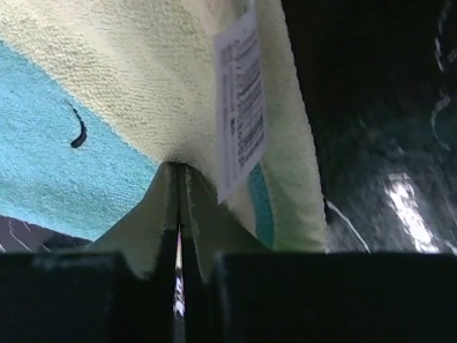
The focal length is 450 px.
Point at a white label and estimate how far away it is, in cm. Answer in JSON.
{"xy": [238, 96], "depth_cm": 9.6}
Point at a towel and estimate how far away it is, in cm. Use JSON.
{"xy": [99, 6], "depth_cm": 11.7}
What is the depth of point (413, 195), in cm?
11.5
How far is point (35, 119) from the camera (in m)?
0.162
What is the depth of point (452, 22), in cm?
8.7
